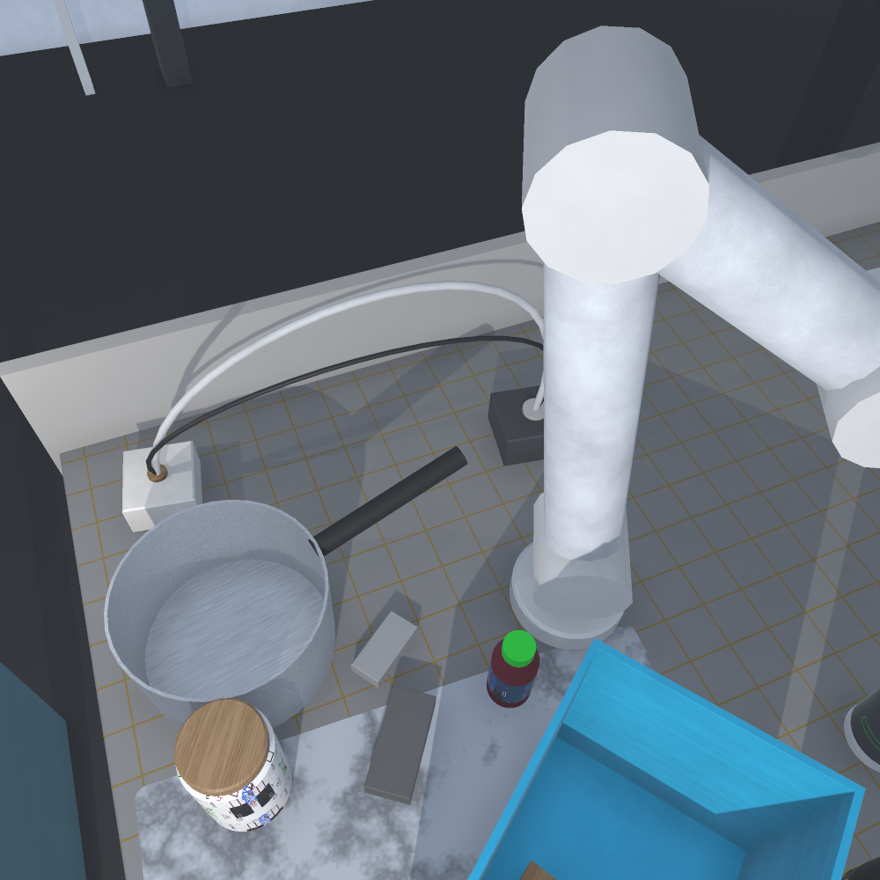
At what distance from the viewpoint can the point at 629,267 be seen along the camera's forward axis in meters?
0.425

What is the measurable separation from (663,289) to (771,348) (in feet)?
2.248

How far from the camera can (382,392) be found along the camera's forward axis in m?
1.016

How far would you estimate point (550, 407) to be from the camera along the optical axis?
0.574m

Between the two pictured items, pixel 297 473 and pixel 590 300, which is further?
pixel 297 473

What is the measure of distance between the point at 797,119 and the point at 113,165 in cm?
204.4

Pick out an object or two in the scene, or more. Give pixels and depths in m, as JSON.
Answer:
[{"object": "pot", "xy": [238, 601], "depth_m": 0.833}]

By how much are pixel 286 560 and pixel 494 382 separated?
36.2 cm

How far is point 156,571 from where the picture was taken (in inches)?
31.16

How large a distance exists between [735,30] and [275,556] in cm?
330.1

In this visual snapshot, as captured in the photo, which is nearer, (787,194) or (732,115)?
(787,194)

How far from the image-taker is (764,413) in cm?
101.2

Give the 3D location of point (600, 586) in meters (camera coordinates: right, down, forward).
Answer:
(0.146, 0.133, 0.718)

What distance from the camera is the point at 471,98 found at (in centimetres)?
287.8

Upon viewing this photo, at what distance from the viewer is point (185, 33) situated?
3.107m

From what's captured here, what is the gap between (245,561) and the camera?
33.91 inches

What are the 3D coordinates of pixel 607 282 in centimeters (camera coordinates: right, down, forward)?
(9.2, -8.6, 43.5)
